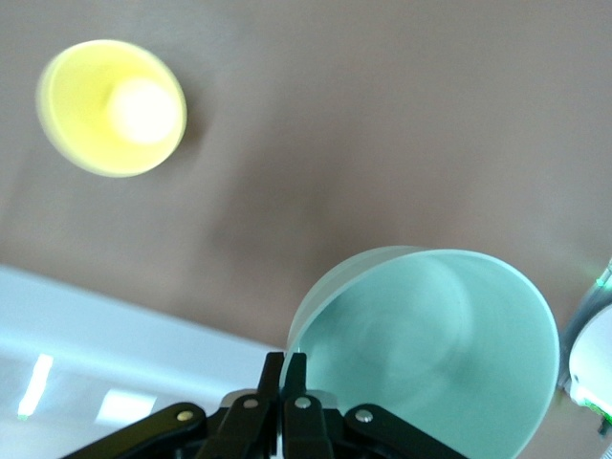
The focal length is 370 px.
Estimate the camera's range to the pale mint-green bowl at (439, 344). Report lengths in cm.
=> 20.2
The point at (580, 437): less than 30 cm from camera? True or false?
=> False.
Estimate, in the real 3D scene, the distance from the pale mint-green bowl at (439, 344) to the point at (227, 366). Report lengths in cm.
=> 19.2
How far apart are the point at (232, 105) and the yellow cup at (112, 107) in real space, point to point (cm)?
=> 9.3
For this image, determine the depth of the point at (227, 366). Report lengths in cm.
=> 31.9
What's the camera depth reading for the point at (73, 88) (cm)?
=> 23.3
